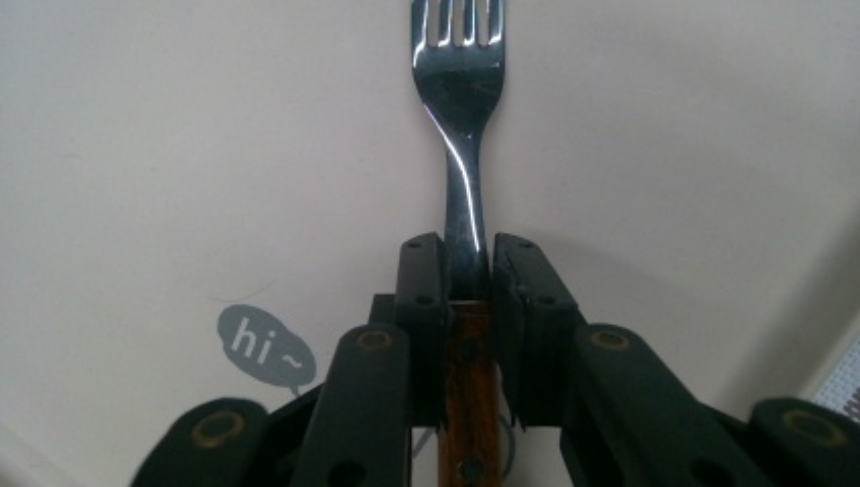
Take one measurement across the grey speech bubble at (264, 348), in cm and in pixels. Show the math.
Physical span ≈ 1.8 cm
Edge pixels: (246, 371), (282, 327)
Apparent span = √((282 - 246)² + (371 - 327)²) = 57 px
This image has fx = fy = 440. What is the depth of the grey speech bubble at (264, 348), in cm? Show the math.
Depth = focal length × physical span / apparent span = 440 × 1.8 / 57 = 13.9 cm
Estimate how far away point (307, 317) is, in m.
0.13
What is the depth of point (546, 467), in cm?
11.0
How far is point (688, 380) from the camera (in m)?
0.11
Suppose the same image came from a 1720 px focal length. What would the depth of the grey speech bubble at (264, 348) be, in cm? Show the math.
Depth = focal length × physical span / apparent span = 1720 × 1.8 / 57 = 54.3 cm
